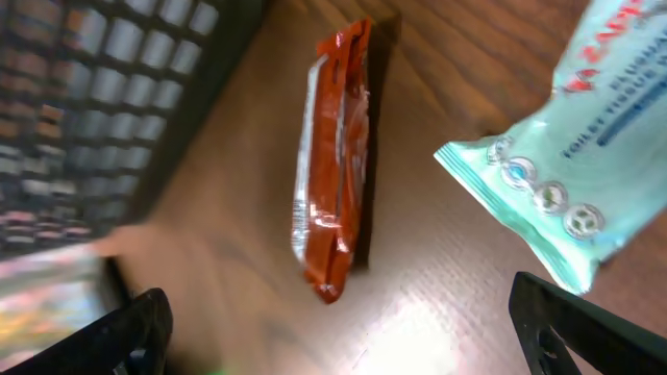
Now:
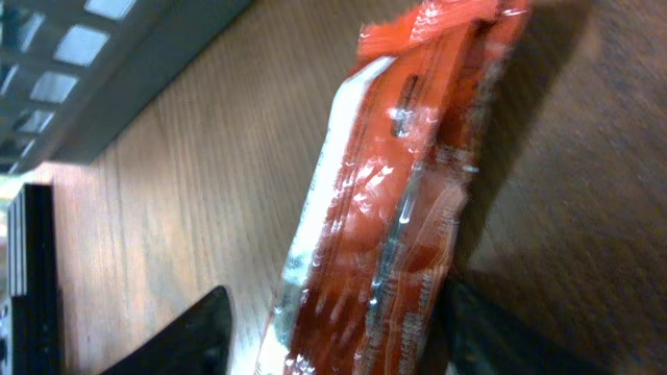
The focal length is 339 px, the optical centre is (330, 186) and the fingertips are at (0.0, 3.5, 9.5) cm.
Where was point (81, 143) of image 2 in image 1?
[144, 200]
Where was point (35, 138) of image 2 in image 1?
[122, 199]
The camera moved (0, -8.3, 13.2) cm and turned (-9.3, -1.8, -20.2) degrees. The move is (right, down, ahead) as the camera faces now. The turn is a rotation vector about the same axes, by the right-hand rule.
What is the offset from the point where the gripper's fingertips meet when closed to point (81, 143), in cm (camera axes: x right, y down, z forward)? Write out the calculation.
Same point in image 1: (144, 200)
Lens distortion: small
With the camera's turn undone = (144, 200) rotated by (9.3, 1.8, 20.2) degrees = (170, 82)
Disparity in x = 170 - 81 = 89 px
Pixels from centre = 170 - 330 = -160 px
Depth = (focal length * move right - pixels from centre * move ahead) / disparity = (339 * 0 - (-160) * 13.2) / 89 = (0 - (-2112)) / 89 = 2112 / 89 = 23.7 cm
Right of the camera ~ -17.6 cm
Down from the camera ~ -3.0 cm
From the fingertips = (right, down, depth) - fingertips = (-17.6, -3.0, 23.7) - (0.0, 3.5, 9.5) = (-17.6, -6.5, 14.2) cm
Would the fingertips close on that exact spot? no
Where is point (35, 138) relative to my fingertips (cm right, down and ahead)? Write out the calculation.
Same point in image 1: (122, 199)
Lens distortion: small
With the camera's turn undone = (122, 199) rotated by (9.3, 1.8, 20.2) degrees = (149, 74)
Disparity in x = 149 - 35 = 114 px
Pixels from centre = 149 - 330 = -181 px
Depth = (focal length * move right - pixels from centre * move ahead) / disparity = (339 * 0 - (-181) * 13.2) / 114 = (0 - (-2389.2)) / 114 = 2389.2 / 114 = 21.0 cm
Right of the camera ~ -18.5 cm
Down from the camera ~ -3.0 cm
From the fingertips = (right, down, depth) - fingertips = (-18.5, -3.0, 21.0) - (0.0, 3.5, 9.5) = (-18.5, -6.5, 11.5) cm
Would the fingertips close on that exact spot? no
